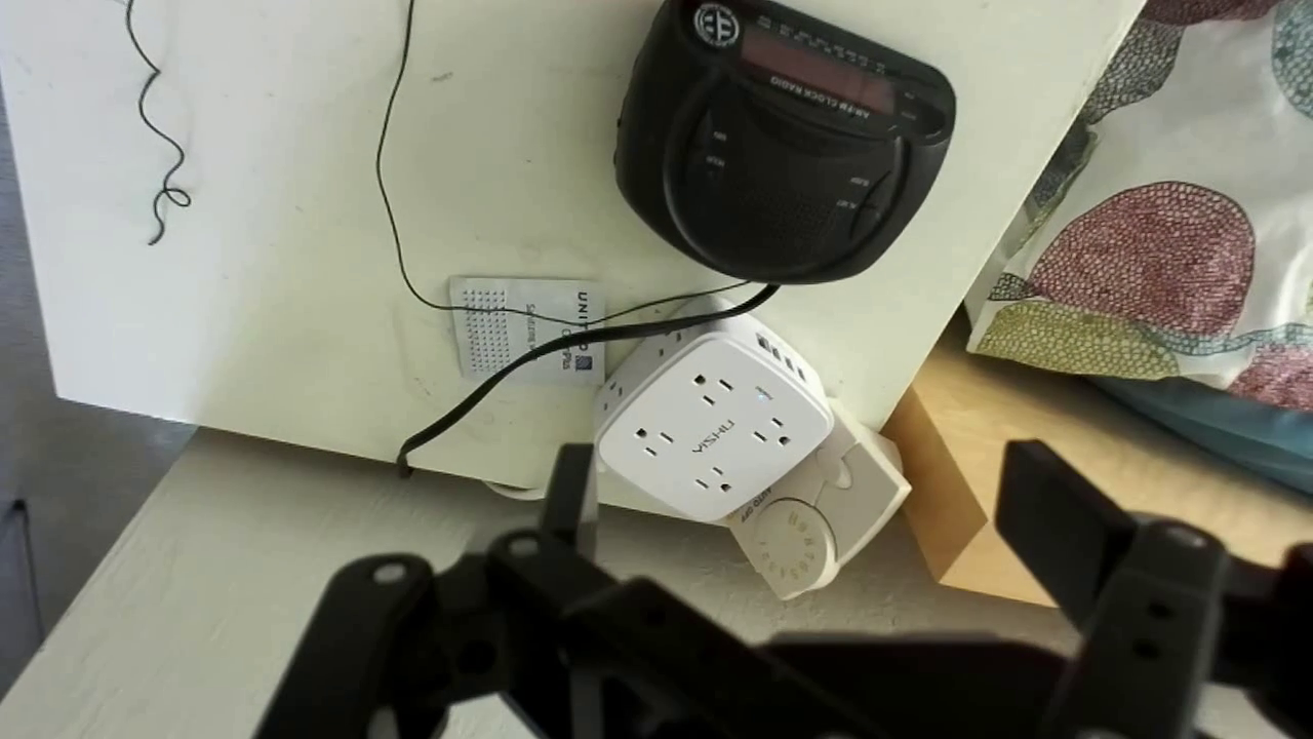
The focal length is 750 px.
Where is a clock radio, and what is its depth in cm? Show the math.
Location: (784, 185)
Opposite edges: (628, 88), (919, 207)
Span in the image = √((919 − 628)² + (207 − 88)²) = 314 px
Actual span ≈ 13.4 cm
Depth = focal length × actual span ÷ span in the image = 750 × 13.4 ÷ 314 = 32.0 cm
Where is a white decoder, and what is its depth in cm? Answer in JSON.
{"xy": [714, 427], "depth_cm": 39.1}
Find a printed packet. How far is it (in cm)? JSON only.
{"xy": [513, 333], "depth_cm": 39.7}
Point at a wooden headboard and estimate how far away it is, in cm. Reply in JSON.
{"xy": [973, 453], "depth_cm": 43.3}
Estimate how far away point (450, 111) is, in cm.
33.5
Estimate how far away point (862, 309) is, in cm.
40.2
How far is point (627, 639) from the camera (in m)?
0.087
